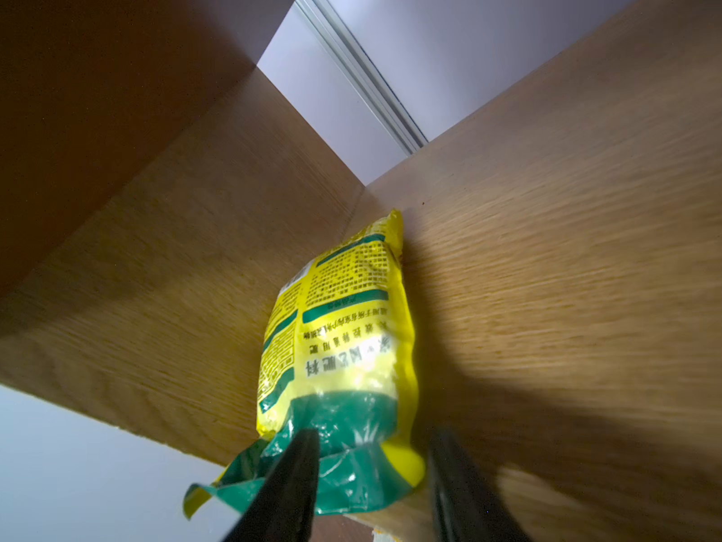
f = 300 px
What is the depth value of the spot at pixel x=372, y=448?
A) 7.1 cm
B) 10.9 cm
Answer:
B) 10.9 cm
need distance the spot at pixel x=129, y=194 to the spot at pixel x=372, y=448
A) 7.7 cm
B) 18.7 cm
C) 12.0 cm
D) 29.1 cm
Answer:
B) 18.7 cm
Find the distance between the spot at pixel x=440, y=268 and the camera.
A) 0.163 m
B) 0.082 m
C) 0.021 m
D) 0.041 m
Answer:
A) 0.163 m
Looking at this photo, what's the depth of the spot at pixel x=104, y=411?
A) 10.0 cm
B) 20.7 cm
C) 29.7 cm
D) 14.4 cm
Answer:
D) 14.4 cm
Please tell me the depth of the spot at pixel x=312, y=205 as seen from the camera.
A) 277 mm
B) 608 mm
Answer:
A) 277 mm
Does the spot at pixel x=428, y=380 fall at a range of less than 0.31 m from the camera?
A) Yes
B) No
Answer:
A) Yes
